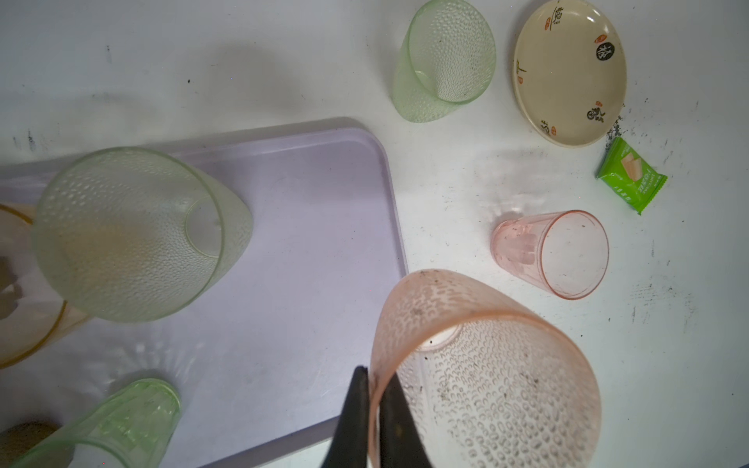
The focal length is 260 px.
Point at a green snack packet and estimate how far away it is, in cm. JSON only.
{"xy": [628, 174], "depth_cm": 31.3}
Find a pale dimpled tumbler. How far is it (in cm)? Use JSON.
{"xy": [100, 239], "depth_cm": 14.0}
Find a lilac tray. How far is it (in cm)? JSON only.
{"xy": [261, 351], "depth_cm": 24.7}
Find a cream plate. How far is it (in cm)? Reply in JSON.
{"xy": [570, 67], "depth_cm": 30.8}
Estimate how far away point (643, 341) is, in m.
0.351
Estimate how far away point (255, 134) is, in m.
0.242
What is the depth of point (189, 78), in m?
0.229
